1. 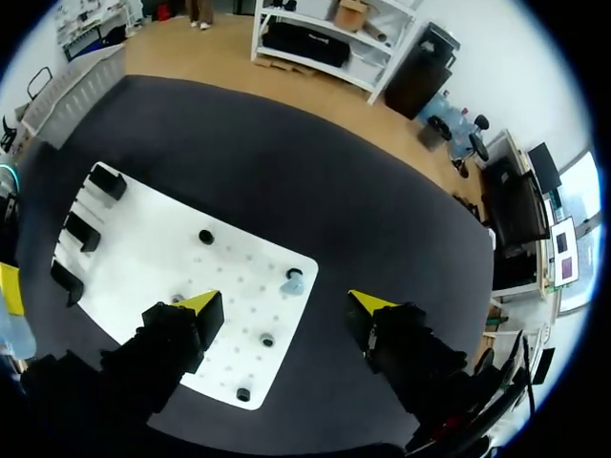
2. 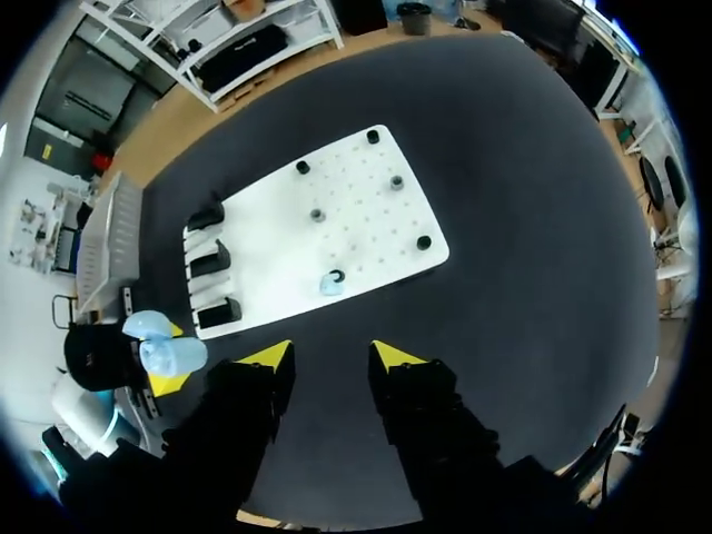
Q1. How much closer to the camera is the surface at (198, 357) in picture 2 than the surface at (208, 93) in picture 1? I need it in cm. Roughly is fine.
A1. 11

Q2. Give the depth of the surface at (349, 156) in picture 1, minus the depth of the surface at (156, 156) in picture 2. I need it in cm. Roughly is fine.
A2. -145

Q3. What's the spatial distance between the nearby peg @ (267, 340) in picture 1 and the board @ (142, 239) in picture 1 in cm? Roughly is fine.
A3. 15

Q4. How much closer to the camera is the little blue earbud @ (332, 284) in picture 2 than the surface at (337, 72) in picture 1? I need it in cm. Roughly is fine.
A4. 114

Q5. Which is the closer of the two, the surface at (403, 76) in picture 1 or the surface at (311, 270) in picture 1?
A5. surface at (311, 270) in picture 1

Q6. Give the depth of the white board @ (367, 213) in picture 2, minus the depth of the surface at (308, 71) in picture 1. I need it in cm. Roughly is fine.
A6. -116

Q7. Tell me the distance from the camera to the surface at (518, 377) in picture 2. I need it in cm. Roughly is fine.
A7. 15

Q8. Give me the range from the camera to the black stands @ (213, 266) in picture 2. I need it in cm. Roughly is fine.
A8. 23

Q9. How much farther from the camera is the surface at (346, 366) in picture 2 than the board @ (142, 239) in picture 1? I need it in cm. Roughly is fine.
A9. 5

